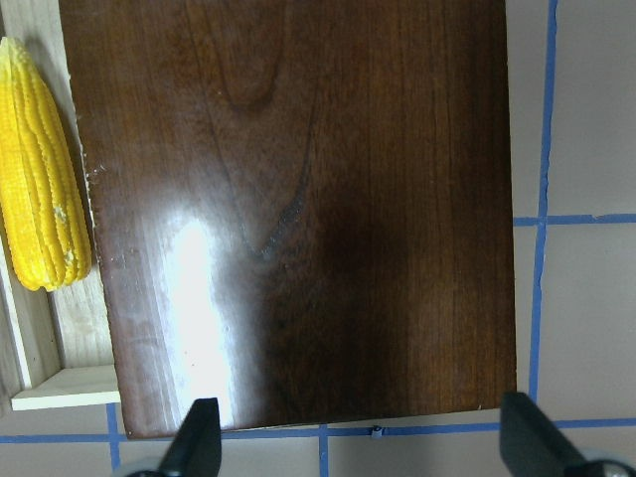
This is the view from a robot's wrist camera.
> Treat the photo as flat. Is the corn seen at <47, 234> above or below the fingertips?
above
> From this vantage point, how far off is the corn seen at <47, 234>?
34.1 cm
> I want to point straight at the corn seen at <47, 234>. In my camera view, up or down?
up
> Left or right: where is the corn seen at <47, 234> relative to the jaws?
left
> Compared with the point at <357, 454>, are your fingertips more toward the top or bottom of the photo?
top
